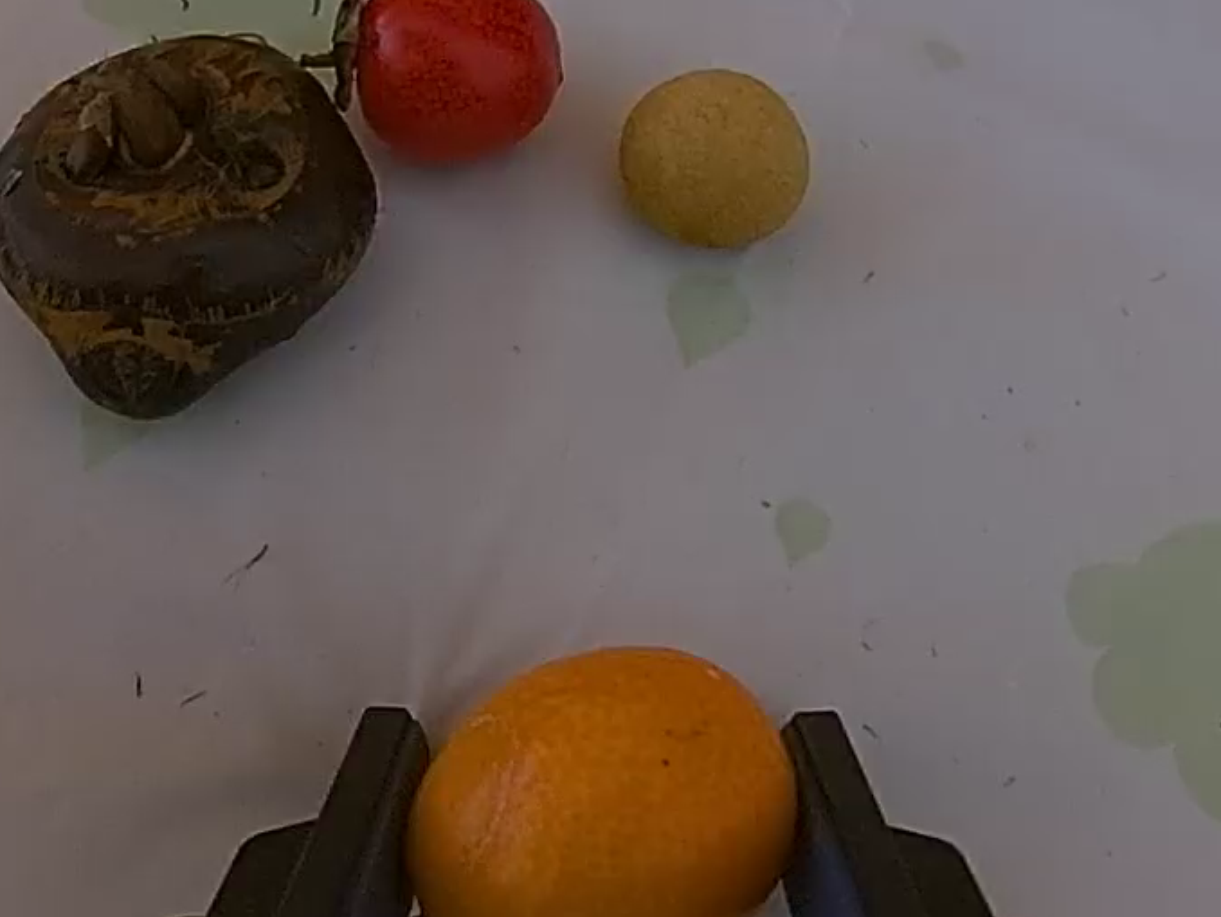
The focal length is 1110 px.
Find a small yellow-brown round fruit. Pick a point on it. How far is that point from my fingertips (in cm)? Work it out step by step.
Where the fingertips would meet: pixel (609, 746), depth ≈ 12.9 cm
Small yellow-brown round fruit: pixel (715, 159), depth ≈ 13.6 cm
Ahead = object depth − fingertip depth = 13.6 − 12.9 = 0.7 cm
Right of the fingertips ≈ 1.3 cm
Down from the fingertips ≈ -7.2 cm
Straight-line distance = √(ahead² + right² + down²) = √(0.7² + 1.3² + (-7.2)²) = 7.3 cm
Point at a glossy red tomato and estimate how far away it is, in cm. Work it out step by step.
Pixel: (445, 45)
Edges: (343, 76), (559, 46)
Size in pixels = √((559 − 343)² + (76 − 46)²) = 218 px
Physical size ≈ 2.9 cm
Distance from the camera = focal length × physical size ÷ size in pixels = 1110 × 2.9 ÷ 218 = 14.8 cm
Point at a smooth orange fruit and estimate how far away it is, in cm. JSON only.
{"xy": [605, 818], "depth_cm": 9.8}
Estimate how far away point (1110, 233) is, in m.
0.158
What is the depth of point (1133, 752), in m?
0.132
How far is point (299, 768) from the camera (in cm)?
12.2
